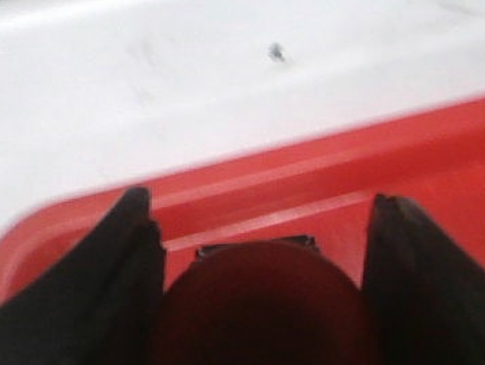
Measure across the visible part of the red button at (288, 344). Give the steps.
Actual size ≈ 3.5 cm
Edges: (151, 344), (376, 344)
Size in the image = 376 - 151 = 225 px
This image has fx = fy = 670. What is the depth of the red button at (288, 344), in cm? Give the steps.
Depth = focal length · actual size / size in the image = 670 · 3.5 / 225 = 10.4 cm
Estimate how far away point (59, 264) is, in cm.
9.1
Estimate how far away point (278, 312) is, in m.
0.102
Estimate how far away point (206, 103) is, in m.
0.298
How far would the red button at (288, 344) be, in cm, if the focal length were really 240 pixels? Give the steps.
Depth = focal length · actual size / size in the image = 240 · 3.5 / 225 = 3.7 cm
